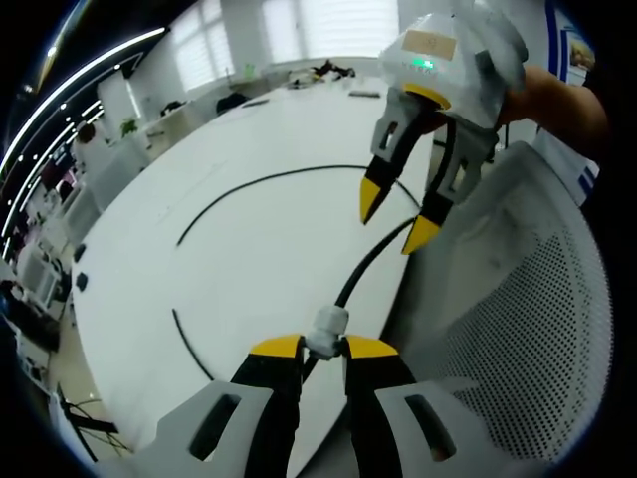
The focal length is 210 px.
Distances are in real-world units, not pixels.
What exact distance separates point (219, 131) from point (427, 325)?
1.029 meters

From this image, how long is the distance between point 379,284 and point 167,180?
747mm

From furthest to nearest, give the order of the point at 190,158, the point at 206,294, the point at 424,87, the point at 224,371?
1. the point at 190,158
2. the point at 206,294
3. the point at 224,371
4. the point at 424,87

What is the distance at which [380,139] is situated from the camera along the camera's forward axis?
5.89 inches

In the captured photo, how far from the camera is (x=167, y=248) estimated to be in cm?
37.7

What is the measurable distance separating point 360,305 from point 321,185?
26.7 cm

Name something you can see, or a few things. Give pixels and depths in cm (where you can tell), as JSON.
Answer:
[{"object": "white cable gland", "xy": [329, 327]}, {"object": "white table", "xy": [249, 258], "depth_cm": 34.1}]

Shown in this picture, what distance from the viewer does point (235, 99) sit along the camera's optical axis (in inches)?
46.93

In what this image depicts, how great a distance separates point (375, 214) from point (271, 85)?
2.273 metres

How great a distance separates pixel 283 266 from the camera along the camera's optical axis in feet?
1.069

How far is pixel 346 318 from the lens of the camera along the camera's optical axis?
12.3cm

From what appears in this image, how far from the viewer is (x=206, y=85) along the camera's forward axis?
2239 millimetres

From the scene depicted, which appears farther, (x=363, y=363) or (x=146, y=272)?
(x=146, y=272)

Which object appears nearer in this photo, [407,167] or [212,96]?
[407,167]

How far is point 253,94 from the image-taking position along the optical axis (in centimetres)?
192.7

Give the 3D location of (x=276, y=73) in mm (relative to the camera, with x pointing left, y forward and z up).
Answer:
(489, 1682, 1776)

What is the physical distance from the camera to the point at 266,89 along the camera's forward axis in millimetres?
1845

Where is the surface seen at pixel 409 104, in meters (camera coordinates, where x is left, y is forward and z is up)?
(-0.062, 0.118, 0.097)
